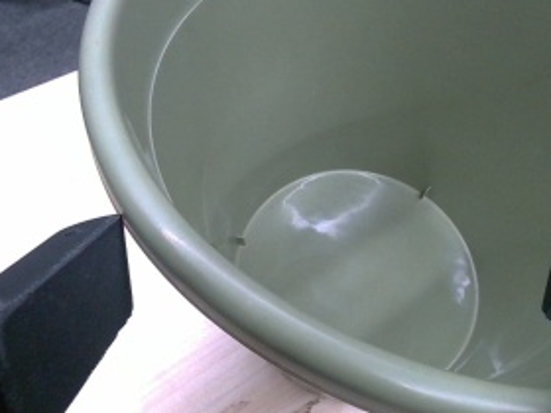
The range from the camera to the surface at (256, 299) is 3.1 inches.
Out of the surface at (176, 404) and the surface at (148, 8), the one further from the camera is the surface at (176, 404).
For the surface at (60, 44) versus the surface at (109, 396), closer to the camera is the surface at (109, 396).
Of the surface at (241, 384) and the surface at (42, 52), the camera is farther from the surface at (42, 52).
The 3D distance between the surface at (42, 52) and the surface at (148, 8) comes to 62.1 inches.
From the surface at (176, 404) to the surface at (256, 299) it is 8.1 inches.
